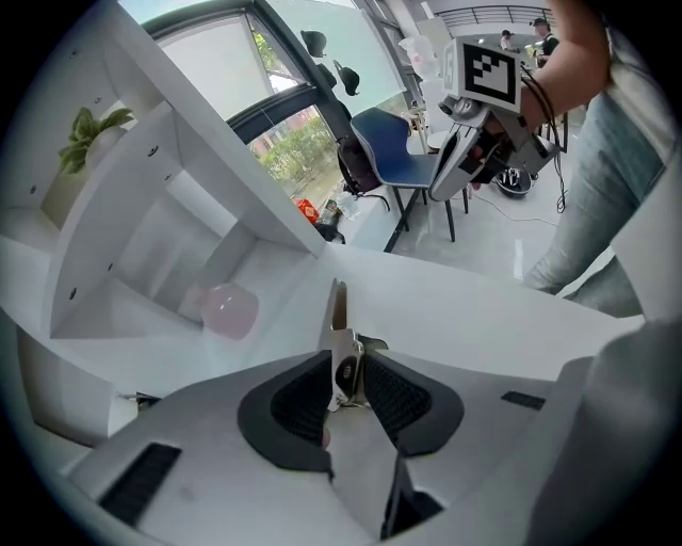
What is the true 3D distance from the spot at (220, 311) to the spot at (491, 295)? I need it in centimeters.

Straight line: 29.0 centimeters.

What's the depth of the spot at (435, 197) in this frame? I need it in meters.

It's 0.179 meters away.

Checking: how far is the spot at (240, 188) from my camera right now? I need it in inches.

Looks like 5.9 inches.

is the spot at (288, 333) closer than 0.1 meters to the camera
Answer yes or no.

no

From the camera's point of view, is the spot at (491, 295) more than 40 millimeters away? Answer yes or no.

yes

